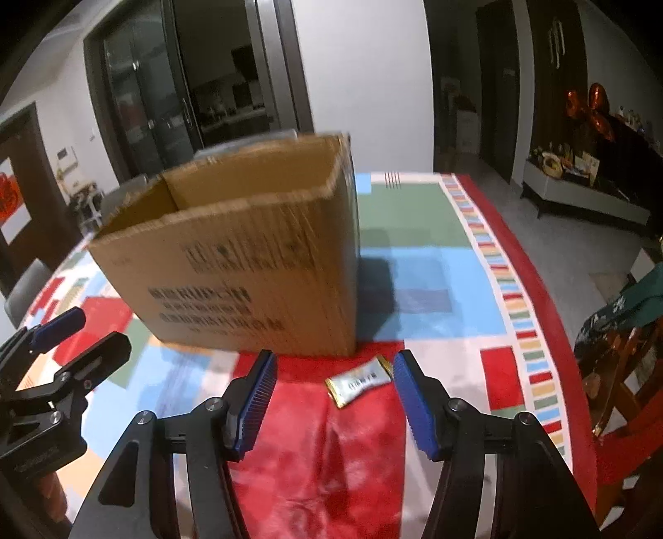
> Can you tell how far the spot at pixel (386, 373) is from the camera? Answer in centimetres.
19.9
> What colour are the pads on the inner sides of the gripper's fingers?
The pads are blue.
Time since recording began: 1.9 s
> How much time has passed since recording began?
1.9 seconds.
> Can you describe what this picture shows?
A black gripper with two fingers reaches towards a small wrapped item beside an open carton on a table with a colourful patchwork cover, in a room with a dark doorway and furniture behind.
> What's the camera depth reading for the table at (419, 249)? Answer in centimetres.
31.1
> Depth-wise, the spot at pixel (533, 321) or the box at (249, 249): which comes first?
box at (249, 249)
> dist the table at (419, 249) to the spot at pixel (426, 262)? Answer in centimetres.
2.6
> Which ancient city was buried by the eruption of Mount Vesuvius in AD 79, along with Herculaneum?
Pompeii was buried by that eruption.
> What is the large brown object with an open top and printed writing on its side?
A cardboard box.
